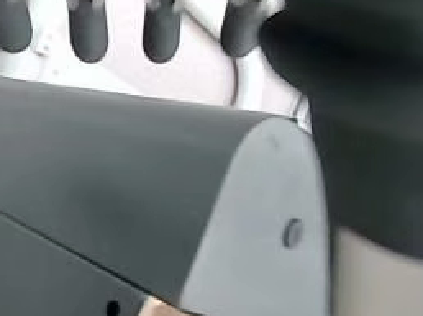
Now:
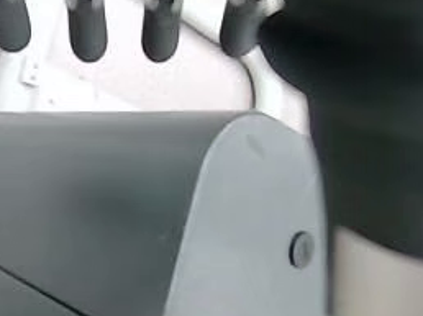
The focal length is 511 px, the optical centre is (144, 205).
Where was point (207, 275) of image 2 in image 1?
[224, 248]
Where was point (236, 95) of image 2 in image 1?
[222, 85]
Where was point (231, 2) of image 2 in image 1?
on the gripper
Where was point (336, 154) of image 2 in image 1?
on the gripper
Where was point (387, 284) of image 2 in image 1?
on the gripper
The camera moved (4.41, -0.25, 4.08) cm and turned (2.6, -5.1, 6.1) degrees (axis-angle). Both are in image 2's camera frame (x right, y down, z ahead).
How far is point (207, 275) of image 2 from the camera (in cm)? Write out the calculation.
Same point in image 1: (224, 248)
Lens distortion: small
Corrected for the turn = (224, 248) rotated by (-2.6, 5.1, -6.1) degrees = (277, 261)
Disparity in x = 277 - 207 = 70 px
Pixels from centre = 277 - 144 = 133 px
Depth = (focal length · move right - pixels from centre · move ahead) / disparity = (511 · 4.41 - 133 · 4.08) / 70 = (2253.51 - 542.64) / 70 = 1710.87 / 70 = 24.4 cm
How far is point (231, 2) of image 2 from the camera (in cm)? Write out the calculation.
Same point in image 1: it moves with the camera, so can't triangulate
Depth by eye ≈ 15.2 cm
